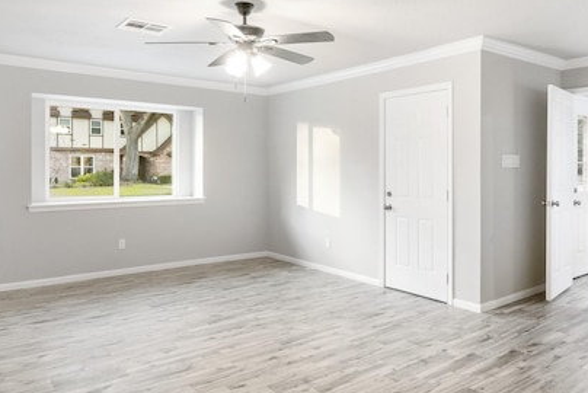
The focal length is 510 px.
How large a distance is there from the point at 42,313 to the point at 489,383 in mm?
3788

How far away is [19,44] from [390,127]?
3.70 metres

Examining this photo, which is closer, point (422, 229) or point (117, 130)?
point (422, 229)

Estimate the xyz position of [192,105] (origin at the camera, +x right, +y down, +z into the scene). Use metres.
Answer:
(-1.31, -1.19, 6.67)

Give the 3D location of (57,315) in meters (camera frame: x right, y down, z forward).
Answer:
(-2.08, 1.04, 4.65)

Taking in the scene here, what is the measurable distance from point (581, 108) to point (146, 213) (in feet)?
17.3

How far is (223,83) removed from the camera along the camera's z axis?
22.1 feet

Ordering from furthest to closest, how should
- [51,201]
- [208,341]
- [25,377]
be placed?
[51,201] > [208,341] > [25,377]

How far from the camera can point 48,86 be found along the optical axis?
223 inches

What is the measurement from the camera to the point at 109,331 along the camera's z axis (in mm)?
4203

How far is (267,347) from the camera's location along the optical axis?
3794mm

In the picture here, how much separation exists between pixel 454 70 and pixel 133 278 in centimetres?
421

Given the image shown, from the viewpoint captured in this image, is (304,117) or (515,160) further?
(304,117)

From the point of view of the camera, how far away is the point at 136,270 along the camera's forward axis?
6313 millimetres

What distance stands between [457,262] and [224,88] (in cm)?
387

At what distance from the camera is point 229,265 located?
6.72 meters

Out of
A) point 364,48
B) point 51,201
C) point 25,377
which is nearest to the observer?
point 25,377

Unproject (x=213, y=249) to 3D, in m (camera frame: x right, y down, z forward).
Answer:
(-1.07, 0.71, 6.92)

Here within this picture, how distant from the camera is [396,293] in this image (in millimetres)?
5248

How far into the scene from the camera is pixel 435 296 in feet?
16.2

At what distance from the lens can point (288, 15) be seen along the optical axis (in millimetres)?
3756

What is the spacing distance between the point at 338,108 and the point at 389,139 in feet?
3.01

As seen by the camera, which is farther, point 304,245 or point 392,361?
point 304,245
